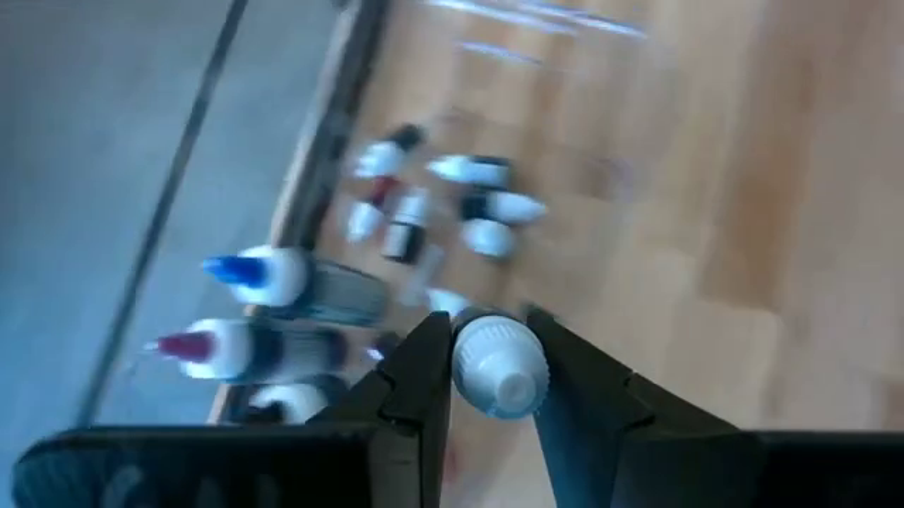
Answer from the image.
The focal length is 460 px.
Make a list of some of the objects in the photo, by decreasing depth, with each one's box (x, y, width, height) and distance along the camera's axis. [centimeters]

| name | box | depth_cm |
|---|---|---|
| bottle with red cap | [346, 176, 54, 67] | 30.9 |
| bottle with blue cap | [203, 246, 187, 81] | 20.8 |
| bottle with red cap | [151, 319, 198, 65] | 20.2 |
| bottle with blue cap | [452, 308, 97, 111] | 7.7 |

